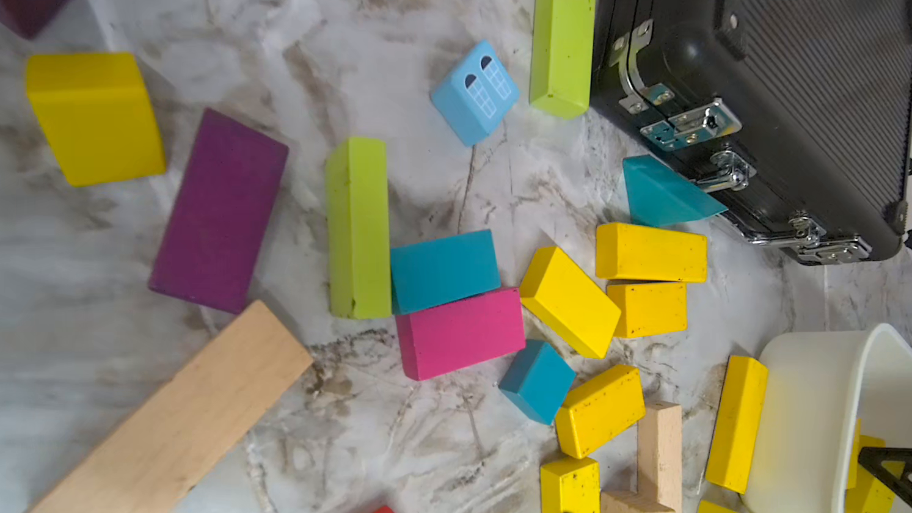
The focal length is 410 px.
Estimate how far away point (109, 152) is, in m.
0.13
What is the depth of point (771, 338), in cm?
34.6
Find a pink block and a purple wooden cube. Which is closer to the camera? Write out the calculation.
Pink block: at (456, 335), depth ≈ 18.1 cm
Purple wooden cube: at (204, 266), depth ≈ 13.5 cm
Comparison: 13.5 < 18.1
Answer: purple wooden cube
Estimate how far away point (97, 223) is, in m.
0.13
